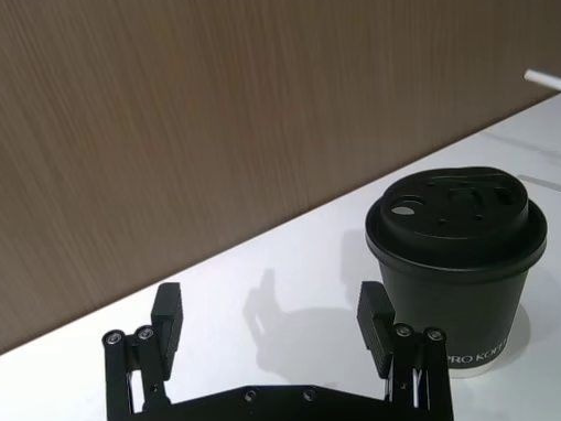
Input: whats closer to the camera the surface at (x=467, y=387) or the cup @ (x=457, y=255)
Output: The cup @ (x=457, y=255)
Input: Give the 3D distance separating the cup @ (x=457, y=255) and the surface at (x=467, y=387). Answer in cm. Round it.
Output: 10 cm
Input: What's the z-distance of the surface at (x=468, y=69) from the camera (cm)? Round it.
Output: 50 cm
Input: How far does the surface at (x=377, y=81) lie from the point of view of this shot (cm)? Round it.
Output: 44 cm
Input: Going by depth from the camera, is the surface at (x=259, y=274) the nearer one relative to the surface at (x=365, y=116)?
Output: Yes
